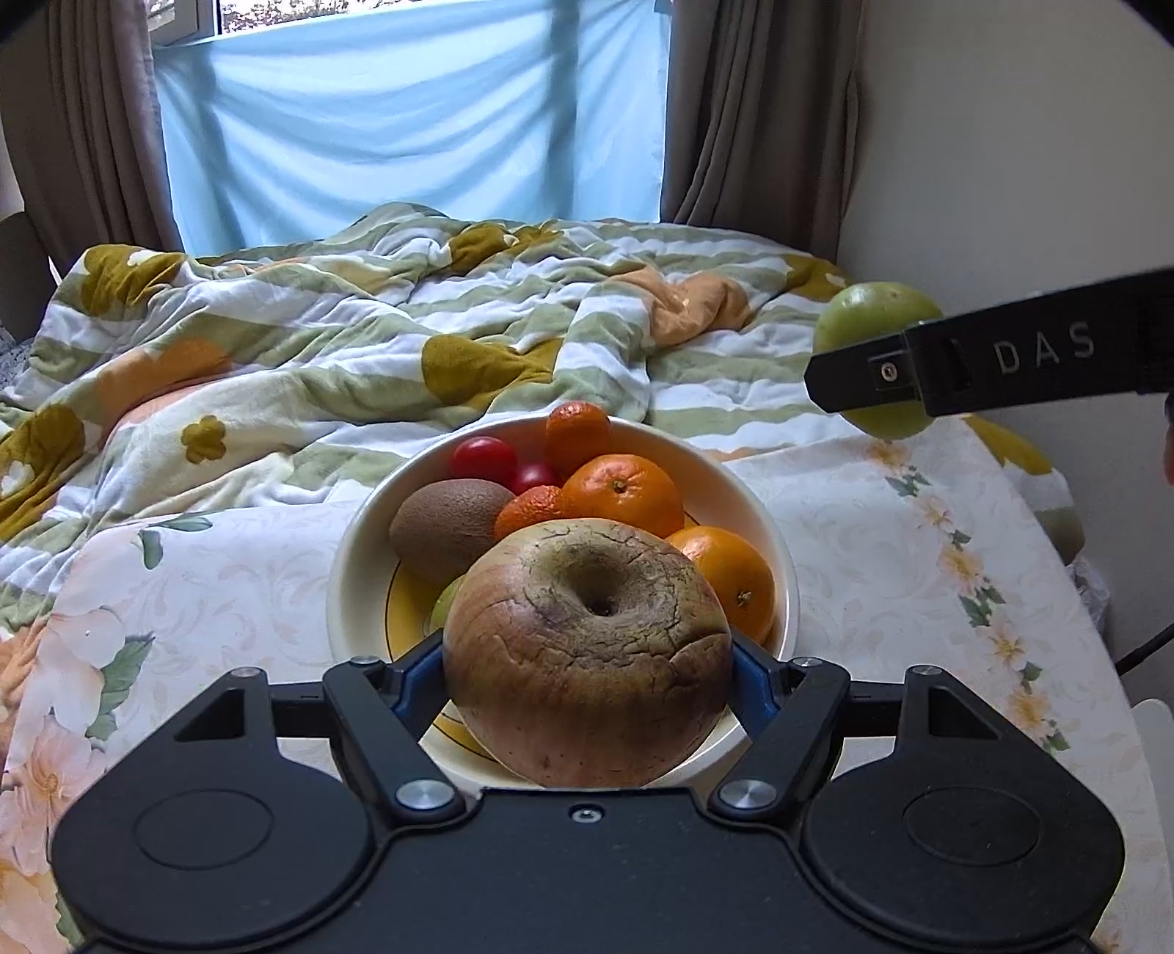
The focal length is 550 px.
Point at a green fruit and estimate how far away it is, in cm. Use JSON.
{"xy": [870, 310], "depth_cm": 13.9}
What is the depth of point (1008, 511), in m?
0.29
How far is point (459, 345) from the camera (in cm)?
63.4
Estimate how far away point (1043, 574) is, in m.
0.25
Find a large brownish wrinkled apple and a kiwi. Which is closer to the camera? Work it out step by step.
Large brownish wrinkled apple: pixel (588, 657), depth ≈ 10.2 cm
Kiwi: pixel (442, 528), depth ≈ 22.5 cm
Compare the depths: 10.2 < 22.5
Closer: large brownish wrinkled apple
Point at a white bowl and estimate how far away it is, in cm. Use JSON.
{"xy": [376, 610], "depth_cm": 22.7}
